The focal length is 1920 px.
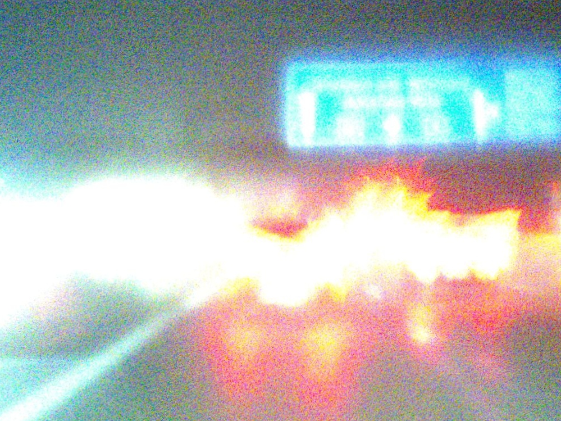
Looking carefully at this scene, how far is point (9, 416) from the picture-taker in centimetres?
1440

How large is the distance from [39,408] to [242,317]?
12765 mm

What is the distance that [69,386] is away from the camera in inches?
695

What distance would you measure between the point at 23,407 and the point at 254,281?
1291 cm

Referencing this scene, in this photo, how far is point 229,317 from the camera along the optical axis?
1115 inches

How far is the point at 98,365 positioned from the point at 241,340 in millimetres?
8341

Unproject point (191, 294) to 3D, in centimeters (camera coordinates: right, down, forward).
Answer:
(-132, 123, 2832)

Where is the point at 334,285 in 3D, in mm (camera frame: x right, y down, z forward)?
(793, 1096, 28336)

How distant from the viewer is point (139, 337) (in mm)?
25166

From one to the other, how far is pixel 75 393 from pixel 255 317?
11456 millimetres

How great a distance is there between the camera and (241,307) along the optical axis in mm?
28407

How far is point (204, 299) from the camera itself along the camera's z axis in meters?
28.4

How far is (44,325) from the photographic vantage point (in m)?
22.5

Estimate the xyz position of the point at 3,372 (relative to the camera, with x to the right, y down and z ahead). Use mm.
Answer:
(-2696, 1562, 18748)

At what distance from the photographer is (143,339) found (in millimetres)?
24750

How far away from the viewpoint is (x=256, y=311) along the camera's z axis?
28389mm
